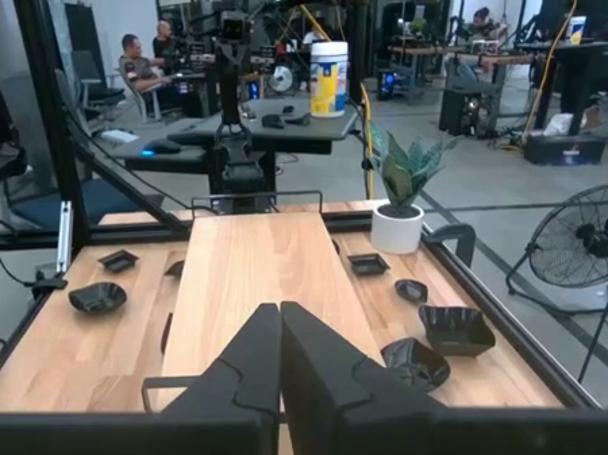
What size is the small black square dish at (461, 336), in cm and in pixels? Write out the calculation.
Real span ≈ 8.3 cm
Opposite edges: (426, 330), (489, 330)
Apparent span = 489 - 426 = 63 px
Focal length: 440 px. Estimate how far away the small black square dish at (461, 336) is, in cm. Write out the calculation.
Distance = focal length · real span / apparent span = 440 · 8.3 / 63 = 58.0 cm
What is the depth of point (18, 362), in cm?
62.7
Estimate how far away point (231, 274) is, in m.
0.52
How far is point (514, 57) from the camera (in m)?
4.38
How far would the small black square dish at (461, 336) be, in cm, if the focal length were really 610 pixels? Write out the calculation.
Distance = focal length · real span / apparent span = 610 · 8.3 / 63 = 80.4 cm
